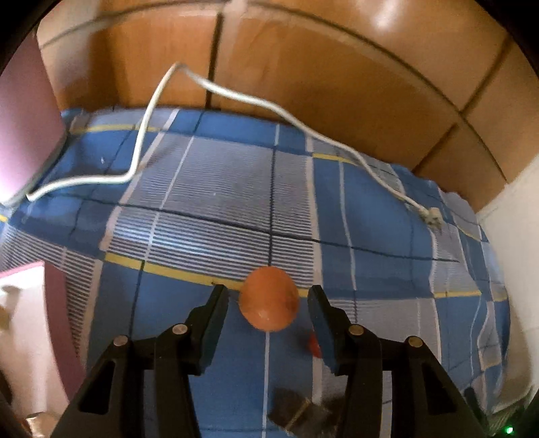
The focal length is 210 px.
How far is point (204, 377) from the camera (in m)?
0.108
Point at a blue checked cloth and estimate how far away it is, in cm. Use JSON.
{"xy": [216, 189], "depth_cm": 17.8}
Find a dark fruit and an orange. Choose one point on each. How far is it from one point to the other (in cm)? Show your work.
Dark fruit: pixel (296, 409), depth ≈ 10.9 cm
Orange: pixel (270, 303), depth ≈ 11.3 cm
Difference in the image plane ≈ 9.1 cm
Depth difference = 11.3 − 10.9 = 0.4 cm
Total distance = √(difference in the image plane² + depth difference²) = √(9.1² + 0.4²) = 9.1 cm
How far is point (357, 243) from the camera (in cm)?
19.3
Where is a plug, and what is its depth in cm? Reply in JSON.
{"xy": [433, 216], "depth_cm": 23.5}
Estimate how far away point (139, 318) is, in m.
0.112
